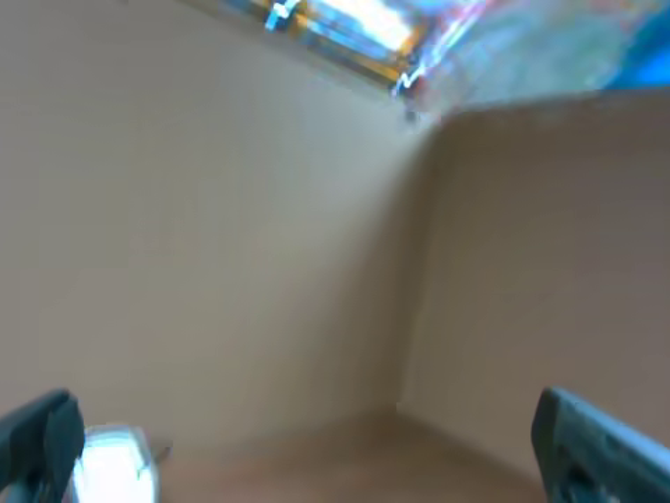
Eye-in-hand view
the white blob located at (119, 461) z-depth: 59 centimetres
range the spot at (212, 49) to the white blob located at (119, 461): 61 centimetres
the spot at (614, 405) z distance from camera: 77 centimetres
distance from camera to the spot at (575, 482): 9 centimetres
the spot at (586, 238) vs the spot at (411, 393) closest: The spot at (586, 238)
